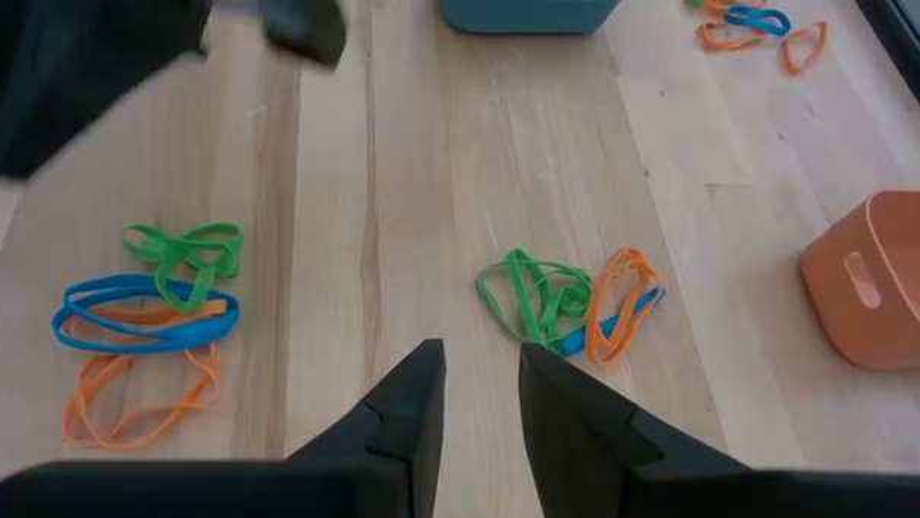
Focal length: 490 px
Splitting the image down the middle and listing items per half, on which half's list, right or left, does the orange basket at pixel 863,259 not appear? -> left
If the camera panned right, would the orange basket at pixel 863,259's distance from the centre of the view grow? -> no
